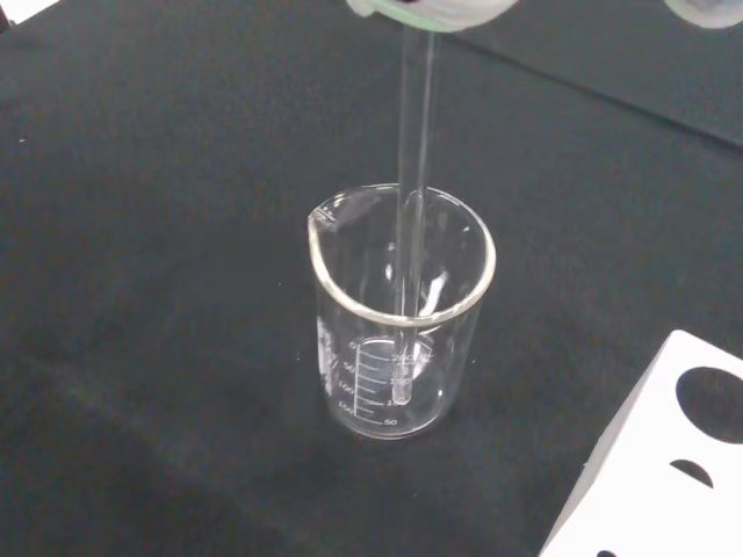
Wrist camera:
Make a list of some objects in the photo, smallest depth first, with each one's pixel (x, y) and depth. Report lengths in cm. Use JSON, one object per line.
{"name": "white rack with holes", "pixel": [664, 478], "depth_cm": 22.0}
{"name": "clear glass beaker", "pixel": [352, 234], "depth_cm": 28.3}

